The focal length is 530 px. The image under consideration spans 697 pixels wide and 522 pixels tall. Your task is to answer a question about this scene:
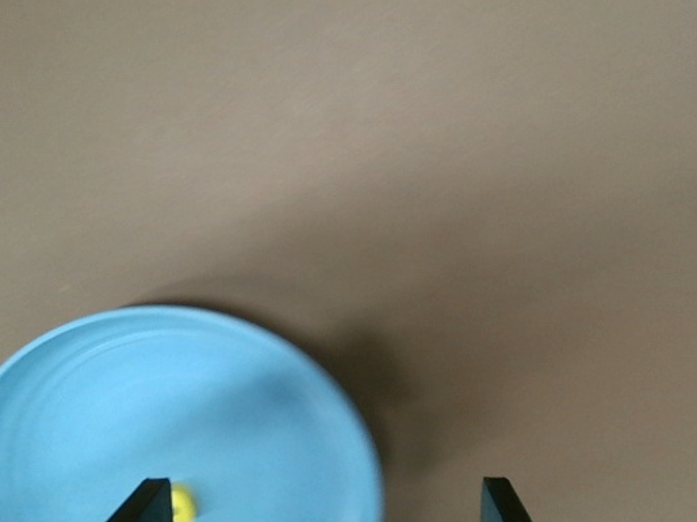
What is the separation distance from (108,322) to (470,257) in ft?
0.548

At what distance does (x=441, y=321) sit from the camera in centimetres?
25.5

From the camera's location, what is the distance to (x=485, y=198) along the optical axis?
0.246 metres

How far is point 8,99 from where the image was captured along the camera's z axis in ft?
0.767

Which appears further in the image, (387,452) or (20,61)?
(387,452)

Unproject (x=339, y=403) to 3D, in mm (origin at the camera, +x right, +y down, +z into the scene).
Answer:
(-4, 66, 238)

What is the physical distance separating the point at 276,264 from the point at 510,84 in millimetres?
135

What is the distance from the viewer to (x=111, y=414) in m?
0.253

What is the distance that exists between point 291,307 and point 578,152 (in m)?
0.153

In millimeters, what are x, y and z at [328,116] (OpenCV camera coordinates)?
(-9, -64, 239)

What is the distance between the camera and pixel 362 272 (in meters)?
0.250

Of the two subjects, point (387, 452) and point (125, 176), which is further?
point (387, 452)

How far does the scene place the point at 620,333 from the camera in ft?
0.850

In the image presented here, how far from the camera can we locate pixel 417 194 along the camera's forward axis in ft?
0.805

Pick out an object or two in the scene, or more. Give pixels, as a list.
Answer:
- yellow letter (182, 505)

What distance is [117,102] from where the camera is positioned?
23.5 centimetres

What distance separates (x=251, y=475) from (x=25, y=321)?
0.131m

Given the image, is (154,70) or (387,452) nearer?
(154,70)
